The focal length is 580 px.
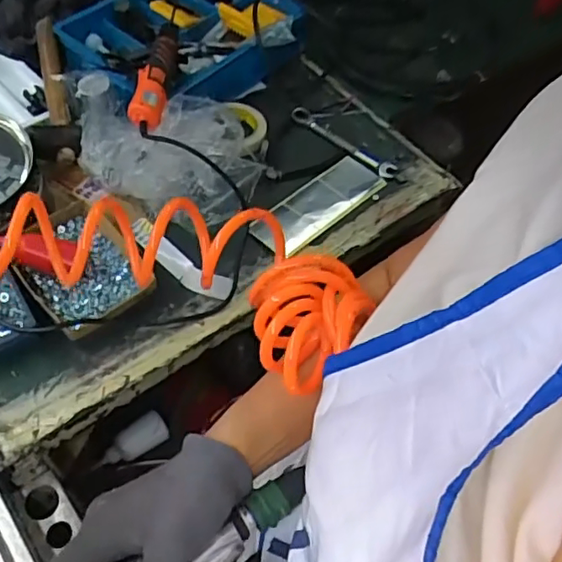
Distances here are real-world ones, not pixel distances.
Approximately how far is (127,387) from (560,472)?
0.587 meters

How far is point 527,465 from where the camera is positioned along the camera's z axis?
0.679 ft

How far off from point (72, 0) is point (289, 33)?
0.413m

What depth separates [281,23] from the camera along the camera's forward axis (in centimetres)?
104.4

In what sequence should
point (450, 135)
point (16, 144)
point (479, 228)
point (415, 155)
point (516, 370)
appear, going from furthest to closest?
point (450, 135)
point (415, 155)
point (16, 144)
point (479, 228)
point (516, 370)

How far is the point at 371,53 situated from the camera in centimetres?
118.1

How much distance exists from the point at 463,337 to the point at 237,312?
56.3 centimetres

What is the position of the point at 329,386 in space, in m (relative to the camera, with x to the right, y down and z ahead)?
(0.025, 0.053, 0.294)

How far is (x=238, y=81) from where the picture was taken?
1.037 metres

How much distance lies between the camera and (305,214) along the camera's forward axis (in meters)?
0.897

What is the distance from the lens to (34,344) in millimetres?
689

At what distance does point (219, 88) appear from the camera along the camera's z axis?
1013 millimetres

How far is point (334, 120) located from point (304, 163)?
131 mm

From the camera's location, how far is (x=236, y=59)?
3.324ft

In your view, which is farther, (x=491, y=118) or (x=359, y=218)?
(x=491, y=118)

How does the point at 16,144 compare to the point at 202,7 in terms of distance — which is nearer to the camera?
the point at 16,144

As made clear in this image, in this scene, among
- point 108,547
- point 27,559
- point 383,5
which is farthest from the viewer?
point 383,5

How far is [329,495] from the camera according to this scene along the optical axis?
0.889 ft

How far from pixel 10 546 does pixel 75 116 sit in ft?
2.085

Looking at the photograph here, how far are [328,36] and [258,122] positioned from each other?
1.003ft

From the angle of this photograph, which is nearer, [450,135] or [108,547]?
[108,547]

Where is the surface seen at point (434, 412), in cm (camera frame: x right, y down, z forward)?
(6.2, 5.3, 23.6)

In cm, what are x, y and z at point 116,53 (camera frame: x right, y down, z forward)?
(-28.6, -39.5, 100.8)
